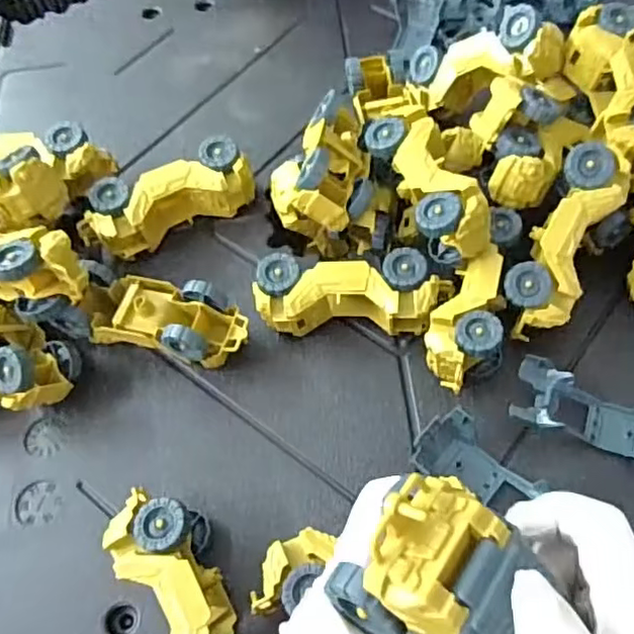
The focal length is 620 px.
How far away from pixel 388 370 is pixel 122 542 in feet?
0.832

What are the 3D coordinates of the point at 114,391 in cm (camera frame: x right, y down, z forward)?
(-17.9, 7.1, 58.5)

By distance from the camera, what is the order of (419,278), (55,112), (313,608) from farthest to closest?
(55,112)
(419,278)
(313,608)

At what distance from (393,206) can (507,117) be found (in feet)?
0.471

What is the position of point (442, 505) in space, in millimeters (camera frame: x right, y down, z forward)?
(51, 75, 237)

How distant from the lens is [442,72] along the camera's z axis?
2.087 feet

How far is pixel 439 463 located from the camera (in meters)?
0.498

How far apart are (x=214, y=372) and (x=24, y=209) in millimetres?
223

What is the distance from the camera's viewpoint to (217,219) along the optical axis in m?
0.660

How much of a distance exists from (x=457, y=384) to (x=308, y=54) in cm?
47.9

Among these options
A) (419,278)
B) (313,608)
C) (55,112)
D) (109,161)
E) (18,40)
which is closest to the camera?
(313,608)

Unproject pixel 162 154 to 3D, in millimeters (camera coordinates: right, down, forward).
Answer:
(-162, -173, 708)

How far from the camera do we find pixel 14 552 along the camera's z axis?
0.524 meters

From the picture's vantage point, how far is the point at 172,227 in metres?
0.664

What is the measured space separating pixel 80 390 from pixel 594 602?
0.485m

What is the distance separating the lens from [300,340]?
580 mm

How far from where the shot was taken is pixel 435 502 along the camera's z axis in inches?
9.39

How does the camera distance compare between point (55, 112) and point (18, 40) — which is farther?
point (18, 40)

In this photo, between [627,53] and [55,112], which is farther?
[55,112]

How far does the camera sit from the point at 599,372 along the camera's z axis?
527 mm

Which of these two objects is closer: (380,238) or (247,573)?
(247,573)

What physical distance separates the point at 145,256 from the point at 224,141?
0.140m

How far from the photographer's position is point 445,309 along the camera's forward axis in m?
0.519
